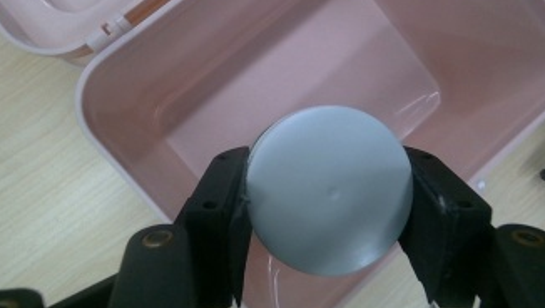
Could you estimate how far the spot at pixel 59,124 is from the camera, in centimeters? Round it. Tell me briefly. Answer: The camera is separated from the spot at pixel 59,124 by 28 centimeters.
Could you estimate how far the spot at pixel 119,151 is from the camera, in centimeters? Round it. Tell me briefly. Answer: The camera is separated from the spot at pixel 119,151 by 17 centimeters.
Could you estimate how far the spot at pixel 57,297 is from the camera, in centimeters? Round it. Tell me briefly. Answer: The camera is separated from the spot at pixel 57,297 by 28 centimeters.
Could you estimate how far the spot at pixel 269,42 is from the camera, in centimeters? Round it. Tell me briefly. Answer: The camera is separated from the spot at pixel 269,42 by 29 centimeters.
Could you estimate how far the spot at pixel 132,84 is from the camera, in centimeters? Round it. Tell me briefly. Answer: The camera is separated from the spot at pixel 132,84 by 21 centimeters.
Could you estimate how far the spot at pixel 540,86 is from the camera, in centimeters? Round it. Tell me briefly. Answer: The camera is separated from the spot at pixel 540,86 by 20 centimeters.
